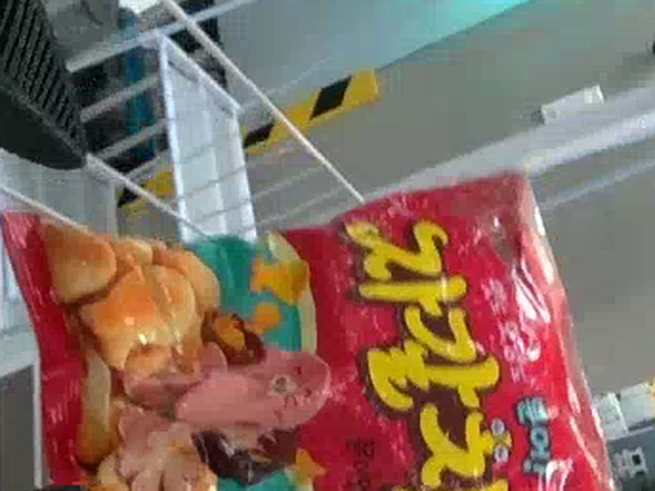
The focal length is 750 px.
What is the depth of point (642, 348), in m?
1.70
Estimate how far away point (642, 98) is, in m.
0.34
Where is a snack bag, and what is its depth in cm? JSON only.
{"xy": [359, 379], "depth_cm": 26.1}
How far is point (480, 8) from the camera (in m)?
1.63
